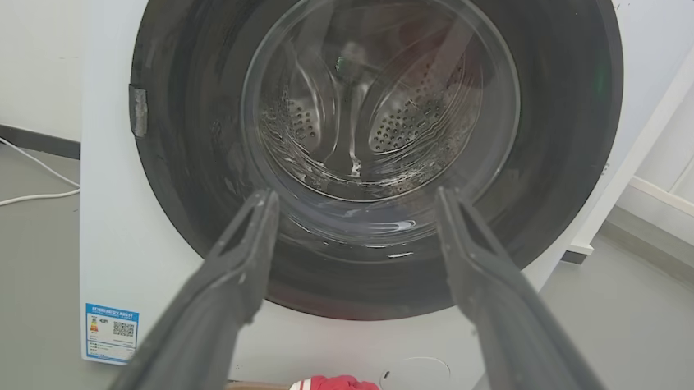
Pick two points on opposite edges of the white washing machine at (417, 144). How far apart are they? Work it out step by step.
Actual span ≈ 61.9 cm
Edges: (83, 140), (628, 148)
Span in the image = √((628 - 83)² + (148 - 140)²) = 545 px
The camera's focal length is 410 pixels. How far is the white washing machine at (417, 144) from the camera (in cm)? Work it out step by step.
Distance from the camera = focal length × actual span / span in the image = 410 × 61.9 / 545 = 46.6 cm
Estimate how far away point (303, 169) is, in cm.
51.1
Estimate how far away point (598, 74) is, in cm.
39.3
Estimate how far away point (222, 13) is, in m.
0.361
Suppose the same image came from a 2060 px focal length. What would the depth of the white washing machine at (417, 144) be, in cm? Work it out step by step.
Distance from the camera = focal length × actual span / span in the image = 2060 × 61.9 / 545 = 234.0 cm
